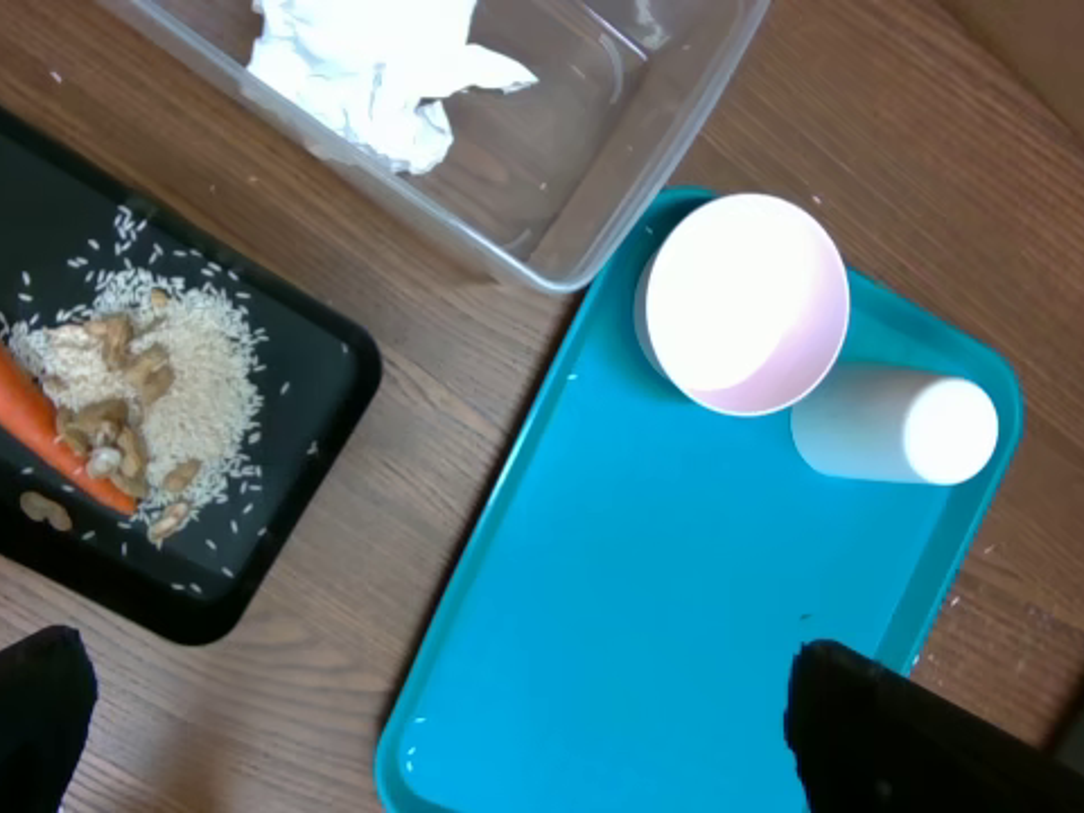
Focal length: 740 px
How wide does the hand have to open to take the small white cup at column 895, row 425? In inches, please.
2.4
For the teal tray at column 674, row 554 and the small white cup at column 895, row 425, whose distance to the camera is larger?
teal tray
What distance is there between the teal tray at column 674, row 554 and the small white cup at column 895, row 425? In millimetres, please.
143
